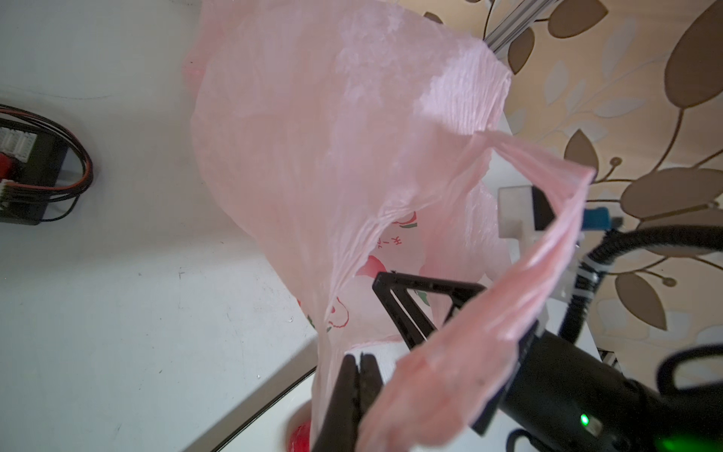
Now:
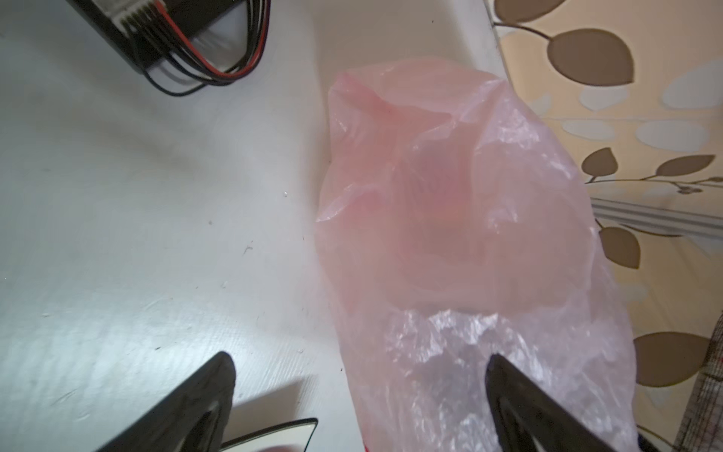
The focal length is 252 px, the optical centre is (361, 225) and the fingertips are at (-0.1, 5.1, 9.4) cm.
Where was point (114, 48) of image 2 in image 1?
[4, 221]
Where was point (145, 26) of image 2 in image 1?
[11, 197]
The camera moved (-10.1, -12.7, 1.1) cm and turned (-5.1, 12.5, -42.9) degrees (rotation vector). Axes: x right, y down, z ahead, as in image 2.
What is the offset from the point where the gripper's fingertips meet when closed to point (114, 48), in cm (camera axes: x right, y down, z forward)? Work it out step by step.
Match in image 1: (4, 221)
Lens distortion: small
With the camera's turn undone = (4, 221) rotated by (5.1, -12.5, 42.9) degrees = (-89, -206)
Shift in y = -206 − 48 = -254 px
Pixels from centre = -206 − 225 = -431 px
Depth = (focal length × move down − pixels from centre × move ahead) / shift = (252 × (-12.7) − (-431) × 1.1) / (-254) = (-3200.4 − (-474.1)) / (-254) = -2726.3 / (-254) = 10.7 cm
Right of the camera ≈ -10.5 cm
Down from the camera ≈ -7.1 cm
From the fingertips = (right, down, depth) − fingertips = (-10.5, -7.1, 10.7) − (-0.1, 5.1, 9.4) = (-10.4, -12.2, 1.3) cm
Is that point where the fingertips would close? no
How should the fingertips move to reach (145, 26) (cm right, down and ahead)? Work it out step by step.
Match in image 1: (11, 197)
Lens distortion: small
With the camera's turn undone = (11, 197) rotated by (5.1, -12.5, 42.9) degrees = (-52, -221)
Shift in y = -221 − 26 = -247 px
Pixels from centre = -221 − 225 = -446 px
Depth = (focal length × move down − pixels from centre × move ahead) / shift = (252 × (-12.7) − (-446) × 1.1) / (-247) = (-3200.4 − (-490.6)) / (-247) = -2709.8 / (-247) = 11.0 cm
Right of the camera ≈ -9.5 cm
Down from the camera ≈ -8.2 cm
From the fingertips = (right, down, depth) − fingertips = (-9.5, -8.2, 11.0) − (-0.1, 5.1, 9.4) = (-9.4, -13.3, 1.6) cm
Is that point where the fingertips would close? no
